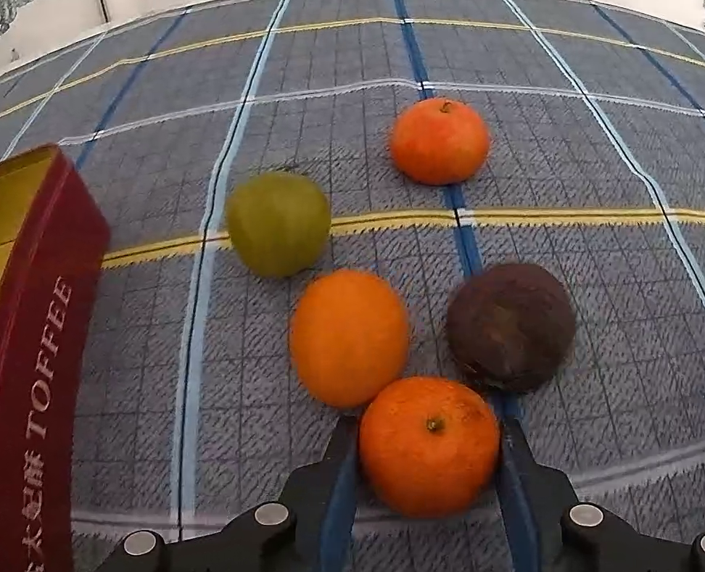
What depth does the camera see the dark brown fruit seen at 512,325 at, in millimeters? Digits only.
114

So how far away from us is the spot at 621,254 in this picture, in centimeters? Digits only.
15.9

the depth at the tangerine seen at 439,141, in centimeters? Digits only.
16.6

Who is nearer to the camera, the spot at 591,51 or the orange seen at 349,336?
orange seen at 349,336

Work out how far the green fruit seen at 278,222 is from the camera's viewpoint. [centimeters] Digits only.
14.3

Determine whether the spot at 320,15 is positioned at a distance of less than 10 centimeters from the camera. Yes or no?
No.

